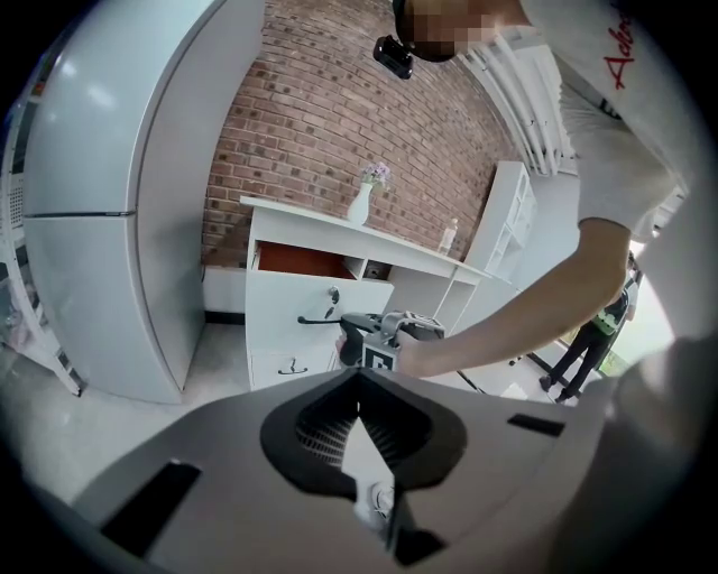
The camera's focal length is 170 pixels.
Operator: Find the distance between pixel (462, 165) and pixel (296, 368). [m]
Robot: 1.807 metres
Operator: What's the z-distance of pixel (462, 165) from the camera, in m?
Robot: 1.124 metres
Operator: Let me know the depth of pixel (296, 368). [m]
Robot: 0.582 metres
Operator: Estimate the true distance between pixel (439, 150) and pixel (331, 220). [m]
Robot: 1.237 metres
